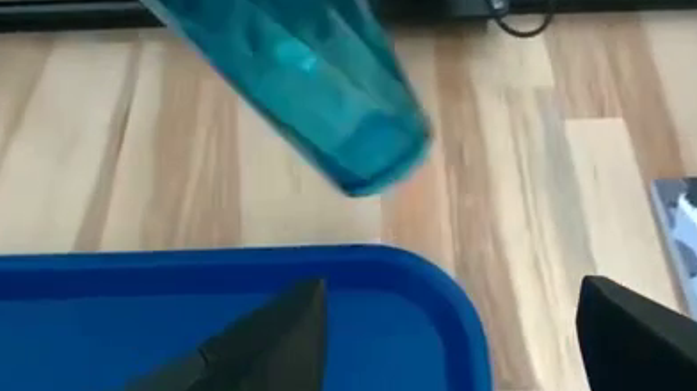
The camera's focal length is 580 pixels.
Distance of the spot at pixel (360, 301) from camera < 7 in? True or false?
false
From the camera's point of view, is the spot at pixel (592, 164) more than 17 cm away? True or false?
true
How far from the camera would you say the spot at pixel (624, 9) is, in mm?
around 449 mm
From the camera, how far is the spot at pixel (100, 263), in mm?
around 350 mm
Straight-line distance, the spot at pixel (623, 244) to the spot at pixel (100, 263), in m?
around 0.319 m
